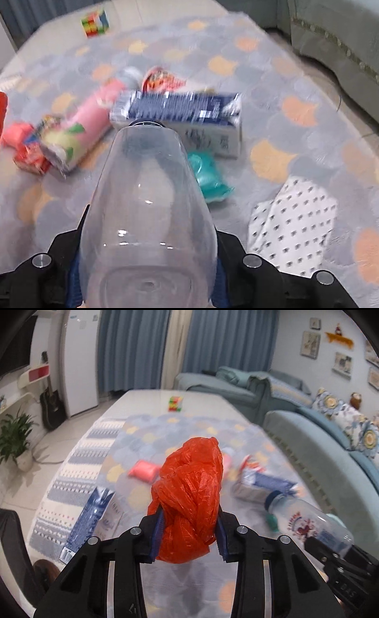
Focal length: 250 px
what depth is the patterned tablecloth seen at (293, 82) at 33.6 cm.
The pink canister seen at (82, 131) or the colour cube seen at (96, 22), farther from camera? The colour cube.
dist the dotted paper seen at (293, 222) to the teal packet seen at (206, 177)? 8.3 cm.
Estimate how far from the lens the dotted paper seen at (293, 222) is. 18.3 cm.
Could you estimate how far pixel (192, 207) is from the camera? 9.1 cm.
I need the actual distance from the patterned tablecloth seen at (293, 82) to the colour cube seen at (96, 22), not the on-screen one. 52.9 cm.
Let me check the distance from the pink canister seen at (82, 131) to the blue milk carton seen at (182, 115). 11.5 cm.
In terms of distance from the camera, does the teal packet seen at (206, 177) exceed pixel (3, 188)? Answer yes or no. No.
